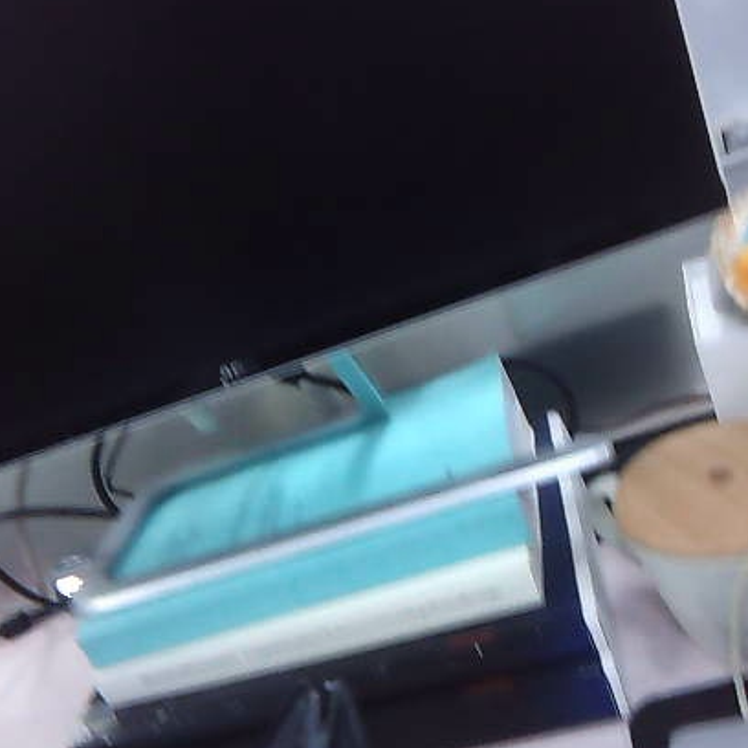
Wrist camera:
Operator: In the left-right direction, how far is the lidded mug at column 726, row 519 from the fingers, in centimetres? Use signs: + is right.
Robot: 14.5
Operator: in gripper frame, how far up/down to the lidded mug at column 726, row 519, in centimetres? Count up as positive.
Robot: -16.6
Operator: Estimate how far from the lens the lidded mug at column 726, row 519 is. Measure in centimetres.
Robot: 36.7
